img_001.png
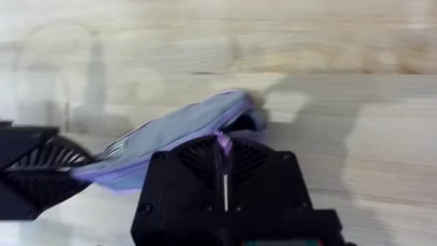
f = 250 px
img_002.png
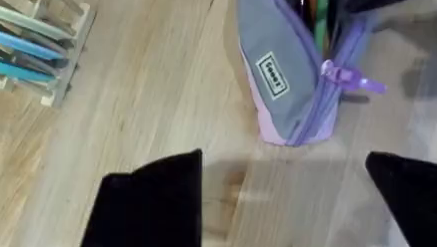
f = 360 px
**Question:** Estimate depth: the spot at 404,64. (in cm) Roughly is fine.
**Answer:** 37

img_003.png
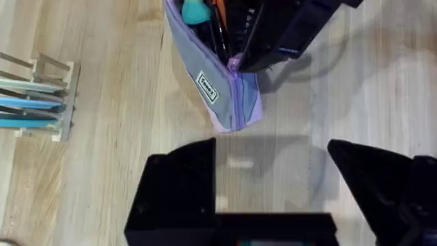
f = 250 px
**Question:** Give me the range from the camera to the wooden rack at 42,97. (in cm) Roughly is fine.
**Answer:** 34

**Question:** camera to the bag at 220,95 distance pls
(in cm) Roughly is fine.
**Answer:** 30

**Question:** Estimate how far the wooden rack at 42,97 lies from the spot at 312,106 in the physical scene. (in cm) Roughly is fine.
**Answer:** 37

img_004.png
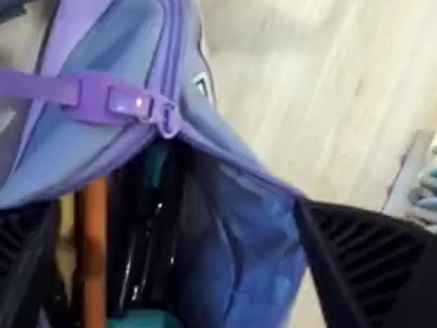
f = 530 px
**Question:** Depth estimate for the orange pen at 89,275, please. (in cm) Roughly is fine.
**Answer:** 23

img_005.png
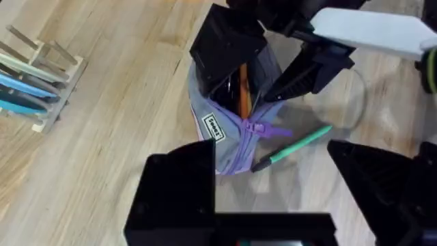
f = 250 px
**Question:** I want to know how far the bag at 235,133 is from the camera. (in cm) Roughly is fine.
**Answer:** 30

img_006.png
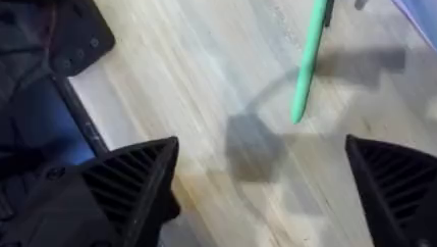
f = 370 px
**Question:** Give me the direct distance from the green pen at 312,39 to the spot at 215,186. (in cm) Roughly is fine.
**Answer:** 16

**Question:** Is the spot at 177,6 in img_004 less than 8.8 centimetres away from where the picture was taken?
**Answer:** no

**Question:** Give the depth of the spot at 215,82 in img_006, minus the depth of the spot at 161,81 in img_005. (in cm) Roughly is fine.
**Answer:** -6

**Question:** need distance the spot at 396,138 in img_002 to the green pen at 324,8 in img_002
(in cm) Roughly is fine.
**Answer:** 14

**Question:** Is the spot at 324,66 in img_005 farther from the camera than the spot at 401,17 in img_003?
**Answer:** no

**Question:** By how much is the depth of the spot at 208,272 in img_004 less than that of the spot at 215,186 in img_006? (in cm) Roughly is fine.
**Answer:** 11

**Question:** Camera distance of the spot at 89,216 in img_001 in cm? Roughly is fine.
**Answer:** 37

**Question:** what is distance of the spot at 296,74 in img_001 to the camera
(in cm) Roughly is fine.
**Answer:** 29

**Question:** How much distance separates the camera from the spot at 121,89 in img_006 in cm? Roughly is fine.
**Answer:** 38

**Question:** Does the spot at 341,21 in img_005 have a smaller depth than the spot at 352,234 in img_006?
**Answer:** yes

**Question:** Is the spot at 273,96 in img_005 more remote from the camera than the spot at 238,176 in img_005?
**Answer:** no

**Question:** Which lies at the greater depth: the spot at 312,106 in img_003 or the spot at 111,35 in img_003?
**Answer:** spot at 111,35 in img_003

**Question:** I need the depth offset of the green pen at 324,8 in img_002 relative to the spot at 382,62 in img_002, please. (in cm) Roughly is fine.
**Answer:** -5

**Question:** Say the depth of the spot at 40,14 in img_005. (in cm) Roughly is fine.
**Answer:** 41

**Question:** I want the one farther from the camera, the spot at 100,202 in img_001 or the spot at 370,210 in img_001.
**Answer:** spot at 100,202 in img_001

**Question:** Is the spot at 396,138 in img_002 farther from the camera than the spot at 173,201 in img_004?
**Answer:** yes

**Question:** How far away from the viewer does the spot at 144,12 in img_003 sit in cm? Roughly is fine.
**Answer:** 40

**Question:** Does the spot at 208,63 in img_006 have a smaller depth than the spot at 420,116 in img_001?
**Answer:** no

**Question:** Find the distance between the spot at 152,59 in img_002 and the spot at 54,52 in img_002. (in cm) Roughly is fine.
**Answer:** 10

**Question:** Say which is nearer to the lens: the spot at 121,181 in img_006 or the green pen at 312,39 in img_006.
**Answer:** spot at 121,181 in img_006

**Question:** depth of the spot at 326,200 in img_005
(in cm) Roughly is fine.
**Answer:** 37

